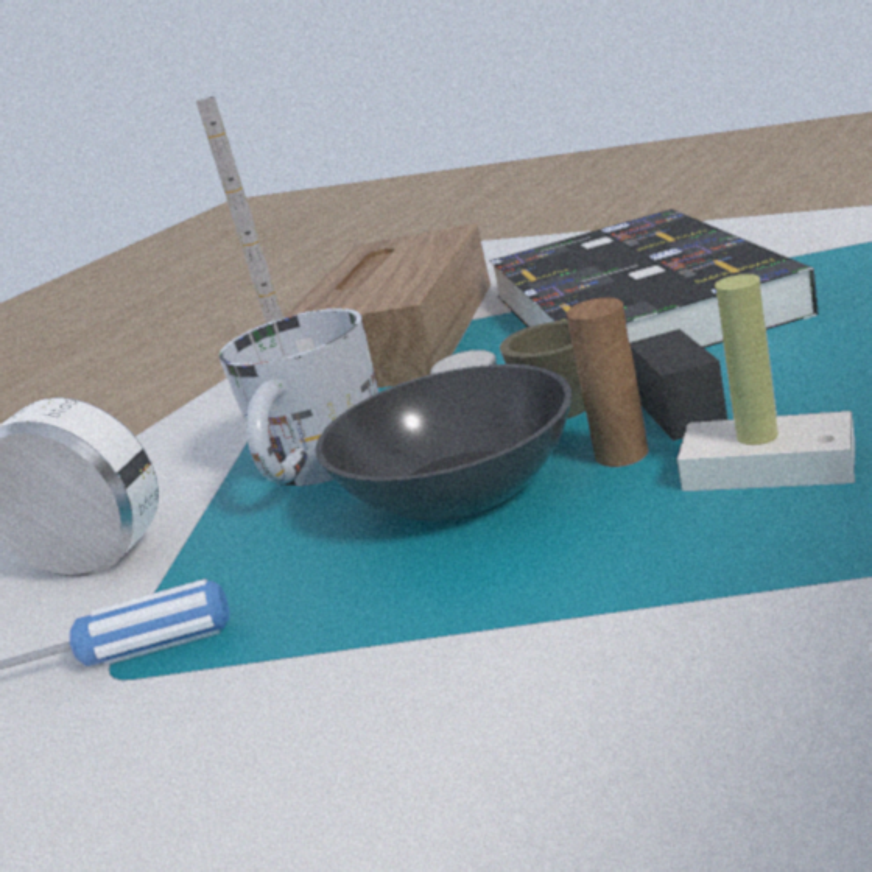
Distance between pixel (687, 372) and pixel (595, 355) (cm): 5.1 cm
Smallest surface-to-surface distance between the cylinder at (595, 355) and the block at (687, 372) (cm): 1.3 cm
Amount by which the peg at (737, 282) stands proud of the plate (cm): 7.0 cm
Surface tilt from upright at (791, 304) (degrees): 0°
